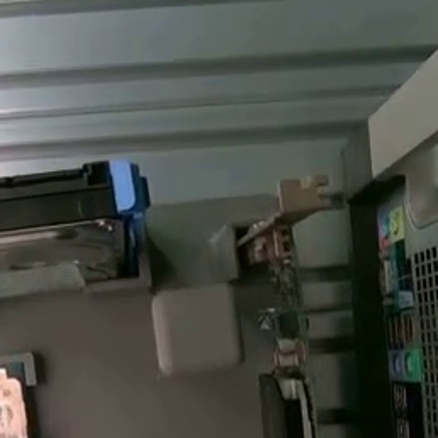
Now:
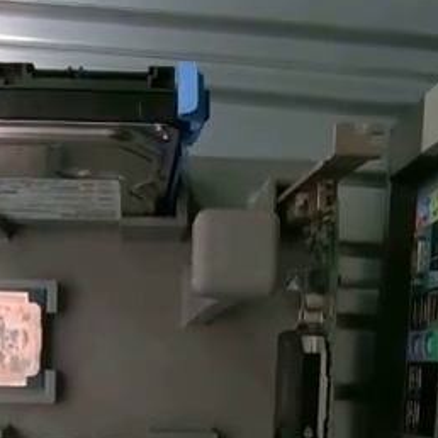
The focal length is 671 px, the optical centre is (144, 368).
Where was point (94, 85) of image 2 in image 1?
[31, 191]
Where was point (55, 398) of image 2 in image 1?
out of view
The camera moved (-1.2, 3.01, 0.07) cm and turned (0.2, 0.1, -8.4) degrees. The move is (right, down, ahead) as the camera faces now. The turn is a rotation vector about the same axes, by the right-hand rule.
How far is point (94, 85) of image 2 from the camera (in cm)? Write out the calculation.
Same point in image 1: (31, 191)
Lens distortion: small
Without the rotation = (31, 191) rotated by (-0.2, -0.1, 8.4) degrees = (57, 179)
Parallax in y = 179 - 85 = 94 px
Pixels from centre = 179 - 368 = -189 px
Depth = (focal length * move down - pixels from centre * move ahead) / parallax = (671 * 3.01 - (-189) * 0.07) / 94 = (2019.71 - (-13.23)) / 94 = 2032.94 / 94 = 21.6 cm
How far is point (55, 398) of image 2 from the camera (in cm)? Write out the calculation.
Same point in image 1: out of view, so can't triangulate
Depth ≈ 35.1 cm
